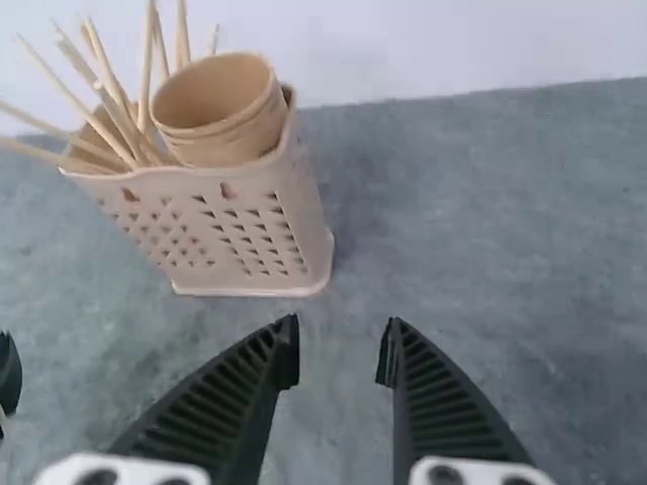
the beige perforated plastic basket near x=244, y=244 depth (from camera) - 13 inches.
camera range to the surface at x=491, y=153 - 16 inches.
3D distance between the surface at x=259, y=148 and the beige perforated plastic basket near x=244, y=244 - 3 inches.
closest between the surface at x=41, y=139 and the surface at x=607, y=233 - The surface at x=607, y=233.
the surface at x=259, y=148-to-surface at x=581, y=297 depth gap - 3 inches.
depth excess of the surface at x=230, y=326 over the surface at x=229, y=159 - 4 inches.
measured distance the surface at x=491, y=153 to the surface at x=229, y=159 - 10 inches.
